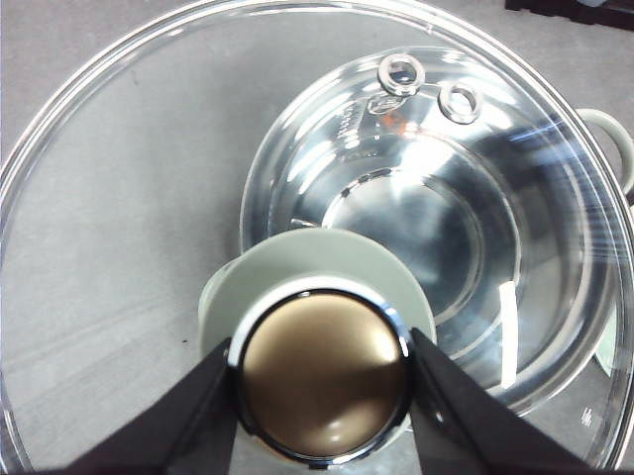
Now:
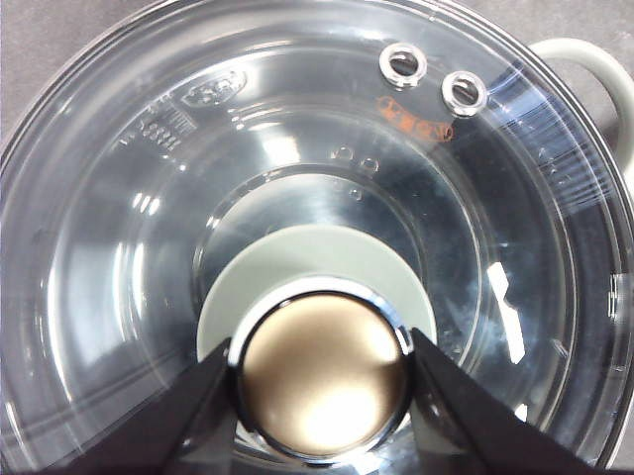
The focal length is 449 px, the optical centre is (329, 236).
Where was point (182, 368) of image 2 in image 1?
hidden
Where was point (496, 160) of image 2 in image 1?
[550, 172]
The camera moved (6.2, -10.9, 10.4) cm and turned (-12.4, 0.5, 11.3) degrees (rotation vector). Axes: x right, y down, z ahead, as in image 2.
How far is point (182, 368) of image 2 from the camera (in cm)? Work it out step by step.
In image 1: hidden, so can't triangulate
Depth by eye ≈ 23.4 cm
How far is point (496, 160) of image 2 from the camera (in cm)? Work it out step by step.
In image 1: (550, 172)
Lens distortion: small
Without the rotation = (550, 172) rotated by (12.4, -0.5, -11.3) degrees = (532, 23)
Disparity in y = 23 - 160 = -137 px
Pixels from centre = 23 - 236 = -213 px
Depth = (focal length × move down - pixels from centre × move ahead) / disparity = (449 × (-10.9) - (-213) × 10.4) / (-137) = (-4894.1 - (-2215.2)) / (-137) = -2678.9 / (-137) = 19.6 cm
